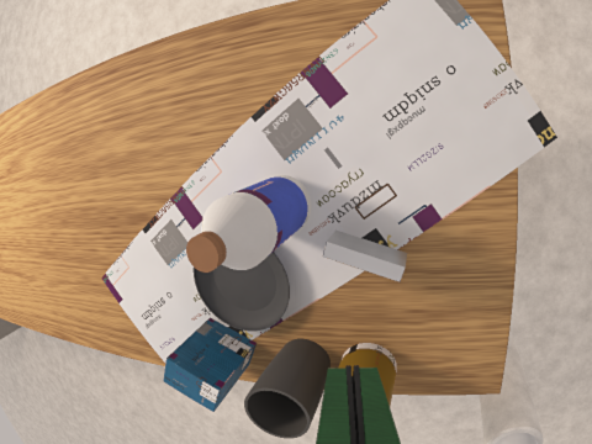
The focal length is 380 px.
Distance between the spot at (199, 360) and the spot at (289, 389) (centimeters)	13.1
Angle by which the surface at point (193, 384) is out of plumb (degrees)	89
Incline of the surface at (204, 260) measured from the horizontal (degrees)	0
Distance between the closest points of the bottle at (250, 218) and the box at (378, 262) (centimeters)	3.5
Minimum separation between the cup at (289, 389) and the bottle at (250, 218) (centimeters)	14.6
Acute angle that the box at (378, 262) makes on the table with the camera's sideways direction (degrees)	13
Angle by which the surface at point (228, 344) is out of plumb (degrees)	0
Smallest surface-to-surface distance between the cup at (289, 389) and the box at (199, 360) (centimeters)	3.3
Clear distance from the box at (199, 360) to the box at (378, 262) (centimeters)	19.3
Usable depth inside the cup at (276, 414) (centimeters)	11.0
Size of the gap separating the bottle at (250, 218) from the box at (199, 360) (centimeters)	17.4
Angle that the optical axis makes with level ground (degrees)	65
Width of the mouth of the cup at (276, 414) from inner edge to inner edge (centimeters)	7.4
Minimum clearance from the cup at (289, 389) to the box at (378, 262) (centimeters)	14.0
